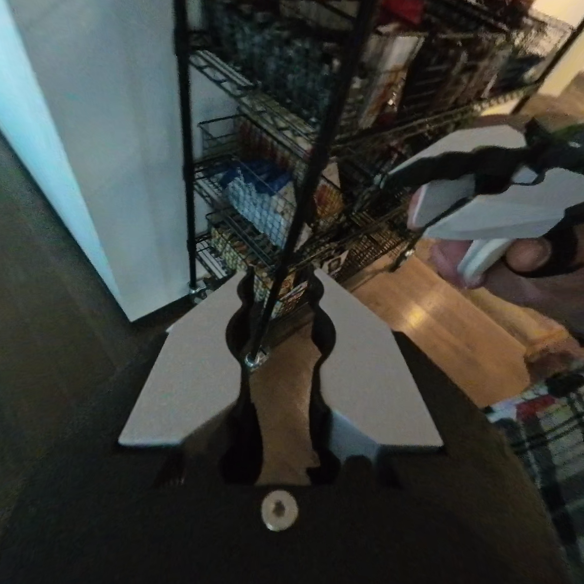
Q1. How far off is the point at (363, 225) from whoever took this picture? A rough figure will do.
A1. About 39 inches.

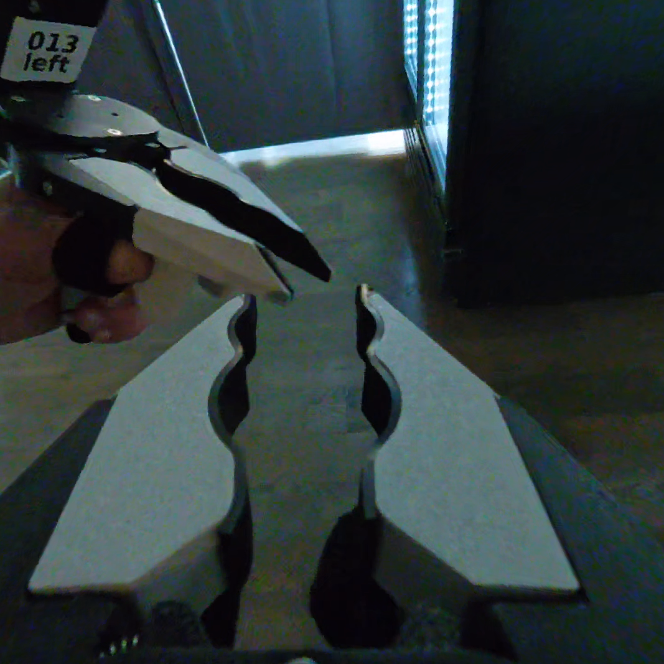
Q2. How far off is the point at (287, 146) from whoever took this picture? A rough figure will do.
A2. About 116 inches.

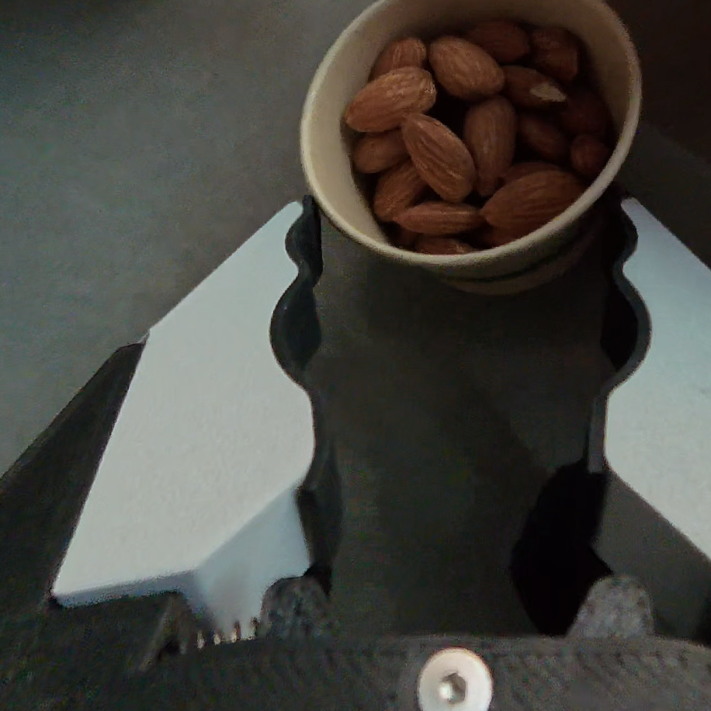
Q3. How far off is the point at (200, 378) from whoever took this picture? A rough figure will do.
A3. About 4 inches.

